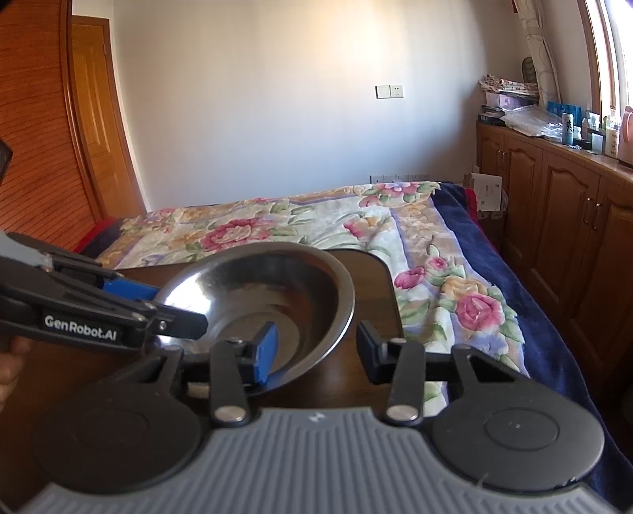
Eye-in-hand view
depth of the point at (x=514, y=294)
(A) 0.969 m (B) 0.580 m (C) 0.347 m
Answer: B
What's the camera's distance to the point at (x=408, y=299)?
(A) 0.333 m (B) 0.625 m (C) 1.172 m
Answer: B
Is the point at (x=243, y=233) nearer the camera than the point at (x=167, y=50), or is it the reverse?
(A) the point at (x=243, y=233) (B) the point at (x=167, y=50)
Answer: A
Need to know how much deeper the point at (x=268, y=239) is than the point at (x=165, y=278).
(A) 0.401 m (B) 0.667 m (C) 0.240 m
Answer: B
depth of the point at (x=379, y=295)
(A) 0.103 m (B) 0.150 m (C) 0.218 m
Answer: C
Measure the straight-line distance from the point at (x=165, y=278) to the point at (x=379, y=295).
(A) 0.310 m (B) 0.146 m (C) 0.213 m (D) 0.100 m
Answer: C
